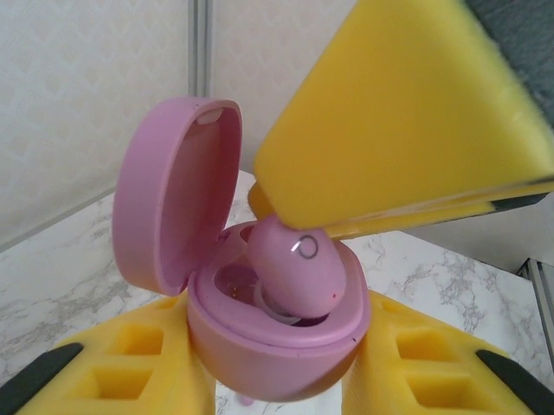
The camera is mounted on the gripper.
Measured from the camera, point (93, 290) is 0.43 m away.
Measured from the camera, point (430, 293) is 0.51 m away.
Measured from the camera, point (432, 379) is 0.06 m away.
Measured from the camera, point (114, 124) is 0.59 m away.
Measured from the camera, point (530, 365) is 0.43 m away.
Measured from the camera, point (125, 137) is 0.63 m away.
